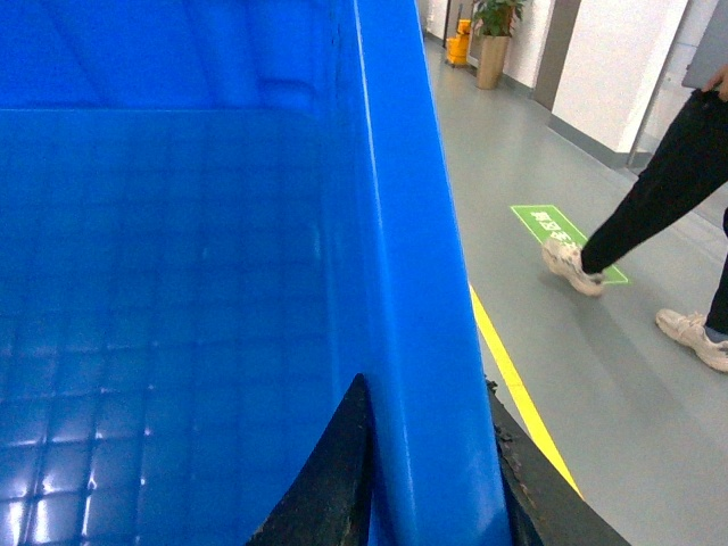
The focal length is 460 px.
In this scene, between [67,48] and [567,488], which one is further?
[67,48]

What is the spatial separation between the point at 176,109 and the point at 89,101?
0.048 metres

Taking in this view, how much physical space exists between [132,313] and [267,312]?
67 millimetres

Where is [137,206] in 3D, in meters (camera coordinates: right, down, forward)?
(-0.128, -0.041, 0.247)

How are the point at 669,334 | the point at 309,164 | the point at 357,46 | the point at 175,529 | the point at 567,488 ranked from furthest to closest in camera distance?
the point at 669,334 > the point at 309,164 > the point at 175,529 > the point at 357,46 > the point at 567,488

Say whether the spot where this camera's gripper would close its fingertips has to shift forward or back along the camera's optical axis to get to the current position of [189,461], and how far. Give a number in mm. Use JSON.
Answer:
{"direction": "forward", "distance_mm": 103}

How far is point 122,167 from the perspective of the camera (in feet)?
0.835

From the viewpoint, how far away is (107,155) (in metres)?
0.256

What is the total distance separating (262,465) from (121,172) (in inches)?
6.97

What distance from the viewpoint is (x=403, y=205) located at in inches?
3.12

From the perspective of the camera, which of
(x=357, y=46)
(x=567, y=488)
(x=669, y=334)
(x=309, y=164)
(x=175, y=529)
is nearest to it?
(x=567, y=488)

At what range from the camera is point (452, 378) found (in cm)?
7.0

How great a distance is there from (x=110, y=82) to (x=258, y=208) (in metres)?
0.108

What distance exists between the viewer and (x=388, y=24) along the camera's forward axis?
0.099m

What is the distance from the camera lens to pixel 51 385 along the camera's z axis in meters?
0.212

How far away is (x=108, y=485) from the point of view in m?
0.199

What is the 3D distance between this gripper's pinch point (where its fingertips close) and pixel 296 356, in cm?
13.3

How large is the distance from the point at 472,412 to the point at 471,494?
11mm

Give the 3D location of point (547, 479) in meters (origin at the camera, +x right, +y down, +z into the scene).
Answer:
(0.027, 0.030, 0.069)

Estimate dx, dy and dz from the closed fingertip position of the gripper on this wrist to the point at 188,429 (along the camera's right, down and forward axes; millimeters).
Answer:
(-94, 45, 108)

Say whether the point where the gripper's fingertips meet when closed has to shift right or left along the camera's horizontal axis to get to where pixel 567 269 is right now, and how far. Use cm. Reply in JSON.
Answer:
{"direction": "right", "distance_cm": 80.6}

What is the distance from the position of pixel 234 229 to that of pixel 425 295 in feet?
0.638

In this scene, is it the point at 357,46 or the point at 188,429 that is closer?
the point at 357,46

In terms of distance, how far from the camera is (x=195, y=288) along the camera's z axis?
0.768 feet

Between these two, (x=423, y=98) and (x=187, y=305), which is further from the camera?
(x=187, y=305)

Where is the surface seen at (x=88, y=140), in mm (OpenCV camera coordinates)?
(-162, -81, 259)

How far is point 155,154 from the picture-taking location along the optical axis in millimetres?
258
